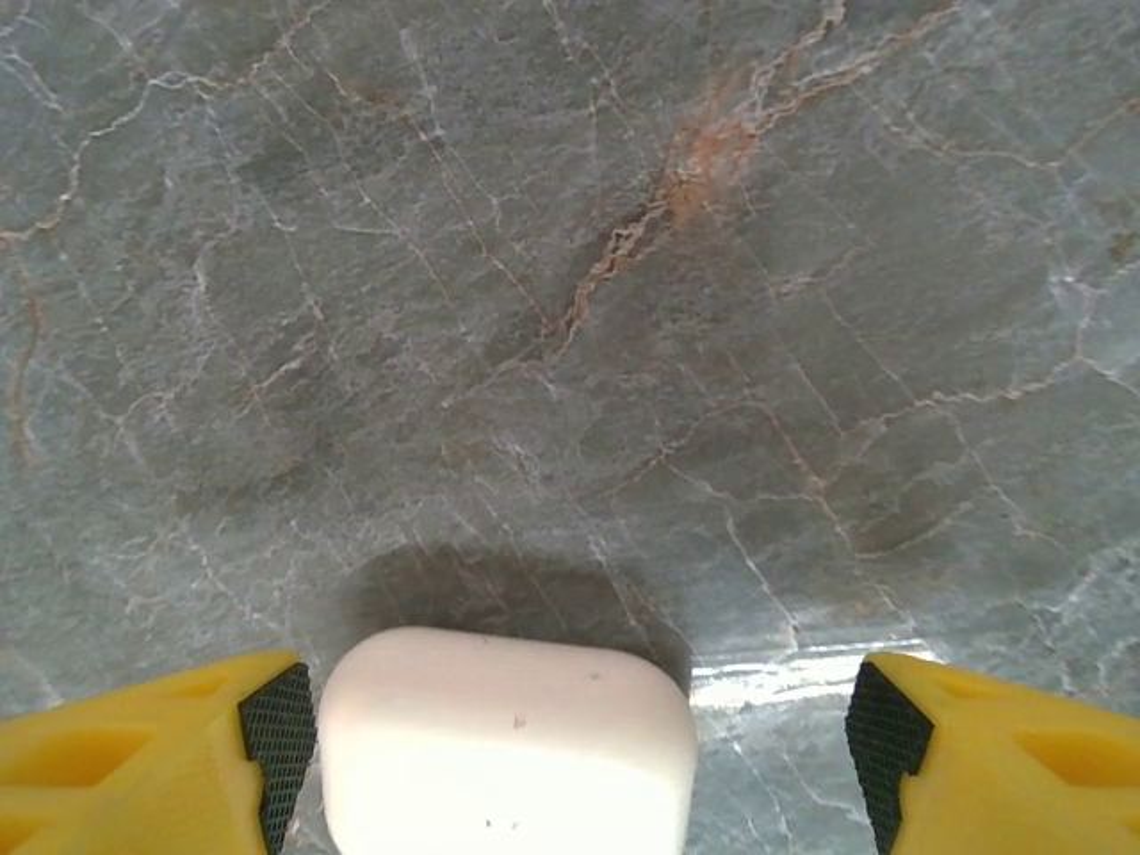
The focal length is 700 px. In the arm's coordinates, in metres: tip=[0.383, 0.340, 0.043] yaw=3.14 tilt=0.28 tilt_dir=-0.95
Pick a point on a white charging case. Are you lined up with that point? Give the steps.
White charging case: at (508, 750)
Where the gripper would land: (601, 603)
Gap right in the picture: about -0.011 m
Gap up in the picture: about -0.015 m
Picture right, in the arm's axes = (cos(yaw), sin(yaw)) = (cos(3.14), sin(3.14)) = (-1.000, 0.002)
Picture up, in the arm's axes = (-sin(yaw), cos(yaw)) = (-0.002, -1.000)
Move = gap right * picture right + gap up * picture up = -0.011 * (-1.000, 0.002) + (-0.015) * (-0.002, -1.000) = (0.011, 0.015) m
Target = tip + move = (0.383, 0.340) + (0.011, 0.015) = (0.394, 0.355) m
Length of the move = sqrt(0.011^2 + 0.015^2) = 0.019 m
Lined up (within 0.02 m)? 0.019 < 0.02, so yes
